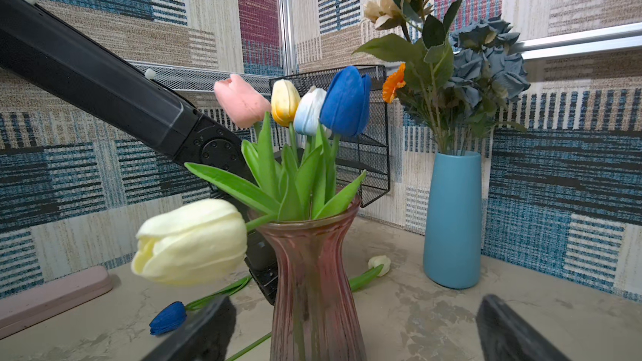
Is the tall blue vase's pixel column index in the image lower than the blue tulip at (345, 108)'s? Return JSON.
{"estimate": "no"}
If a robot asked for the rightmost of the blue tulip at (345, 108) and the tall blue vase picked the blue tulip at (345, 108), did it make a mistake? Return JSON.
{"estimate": "yes"}
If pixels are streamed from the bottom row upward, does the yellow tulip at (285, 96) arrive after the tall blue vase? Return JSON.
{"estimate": "yes"}
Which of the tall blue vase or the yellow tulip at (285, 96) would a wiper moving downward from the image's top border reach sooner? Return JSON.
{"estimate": "the yellow tulip"}
